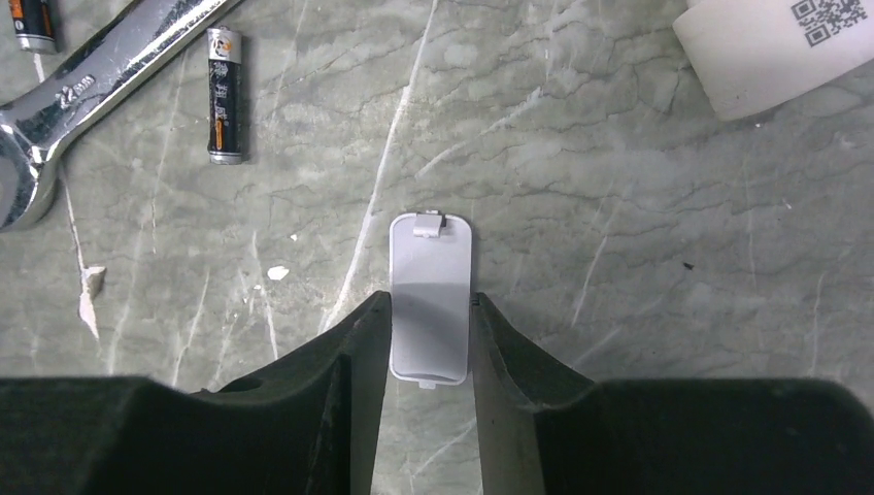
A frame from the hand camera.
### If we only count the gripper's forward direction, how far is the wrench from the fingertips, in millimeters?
65

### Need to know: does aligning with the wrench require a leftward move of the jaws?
yes

